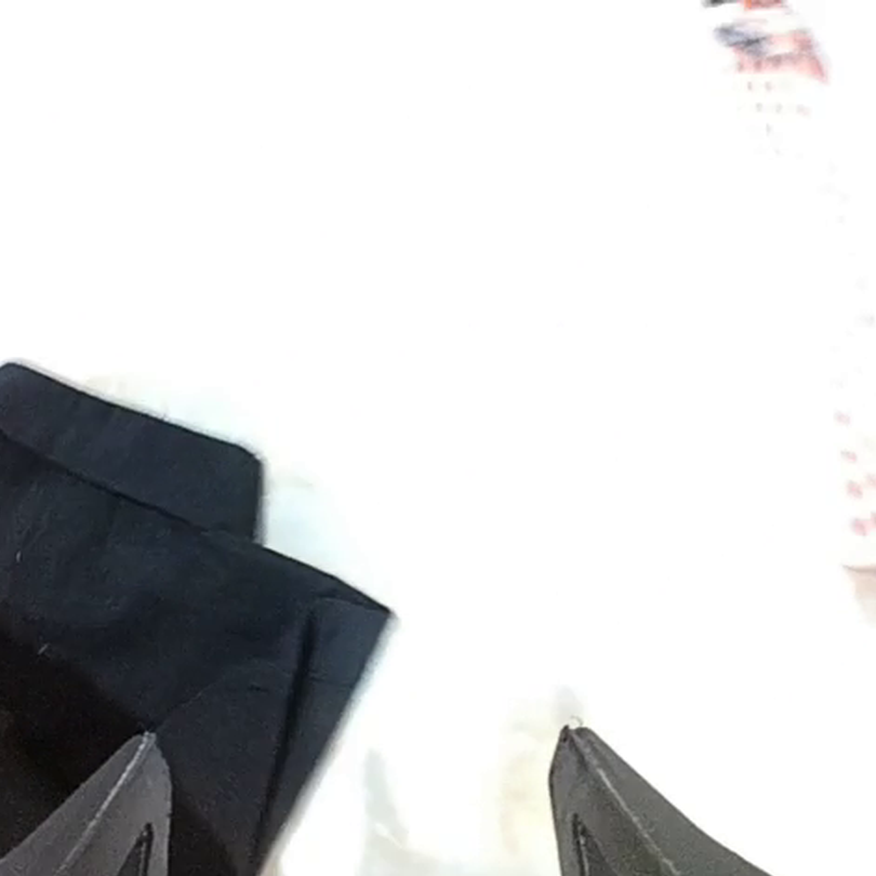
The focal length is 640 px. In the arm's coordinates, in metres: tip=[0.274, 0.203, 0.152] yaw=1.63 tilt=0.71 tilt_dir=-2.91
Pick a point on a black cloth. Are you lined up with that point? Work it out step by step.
Black cloth: at (62, 534)
Going straight down, the gripper lands at: (415, 680)
Offset right in the image: about -0.154 m
Offset up in the image: about 0.058 m
Image right, in the arm's axes = (cos(yaw), sin(yaw)) = (cos(1.63), sin(1.63)) = (-0.059, 0.998)
Image up, in the arm's axes = (-sin(yaw), cos(yaw)) = (-0.998, -0.059)
Move = offset right * image right + offset up * image up = -0.154 * (-0.059, 0.998) + 0.058 * (-0.998, -0.059) = (-0.049, -0.157) m
Goal = tip + move = (0.274, 0.203) + (-0.049, -0.157) = (0.225, 0.046) m
Distance to move = sqrt((-0.049)^2 + (-0.157)^2) = 0.164 m
Lined up (within 0.02 m)? 0.164 >= 0.02, so no
